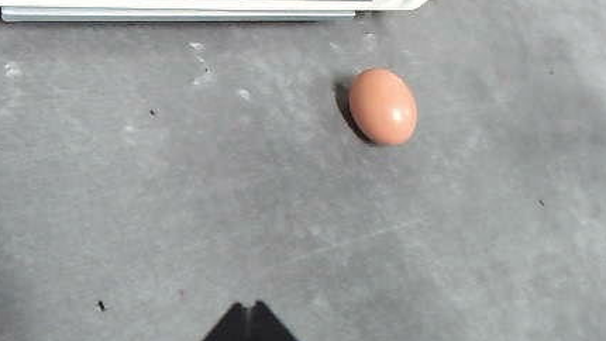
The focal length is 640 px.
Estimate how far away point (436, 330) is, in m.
0.412
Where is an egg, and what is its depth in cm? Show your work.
Location: (382, 102)
Edge pixels: (383, 69), (383, 144)
Apparent size = 144 - 69 = 75 px
Actual size ≈ 5.4 cm
Distance = focal length · actual size / apparent size = 640 · 5.4 / 75 = 46.1 cm
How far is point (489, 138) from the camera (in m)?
0.549
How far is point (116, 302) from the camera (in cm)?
31.5
